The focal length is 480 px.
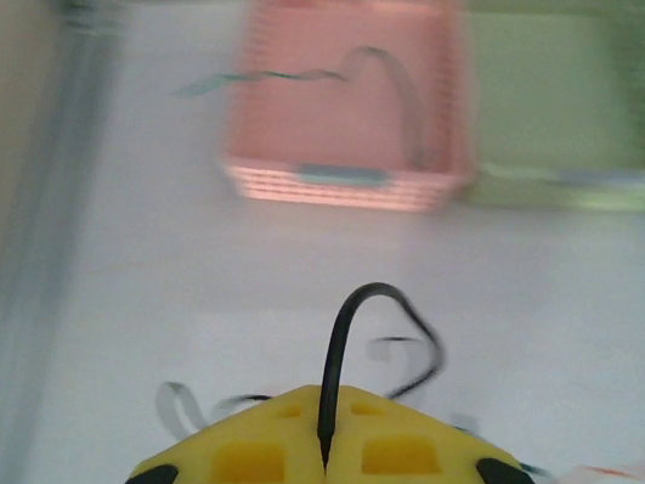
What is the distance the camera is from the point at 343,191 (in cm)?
43.8

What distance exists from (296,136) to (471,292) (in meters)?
0.235

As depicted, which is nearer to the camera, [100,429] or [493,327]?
[100,429]

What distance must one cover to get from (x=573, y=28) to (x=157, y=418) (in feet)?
2.023

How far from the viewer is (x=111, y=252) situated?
0.452 meters

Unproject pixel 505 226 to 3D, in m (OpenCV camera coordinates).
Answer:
(0.179, -0.015, 0.467)

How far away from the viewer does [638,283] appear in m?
0.445

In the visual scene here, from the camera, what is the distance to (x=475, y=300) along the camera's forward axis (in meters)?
0.438

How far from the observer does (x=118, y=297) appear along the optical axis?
43.5 cm

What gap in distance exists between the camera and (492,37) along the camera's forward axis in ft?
1.830

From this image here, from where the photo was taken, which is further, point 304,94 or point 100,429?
point 304,94

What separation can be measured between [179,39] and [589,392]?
562mm

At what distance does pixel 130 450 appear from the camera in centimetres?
38.5

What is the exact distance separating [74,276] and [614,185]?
48.6 centimetres

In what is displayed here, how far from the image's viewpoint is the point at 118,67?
54.1cm

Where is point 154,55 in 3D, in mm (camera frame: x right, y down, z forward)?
(-195, -217, 548)

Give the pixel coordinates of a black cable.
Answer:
(344, 319)

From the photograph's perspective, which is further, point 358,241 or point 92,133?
point 92,133
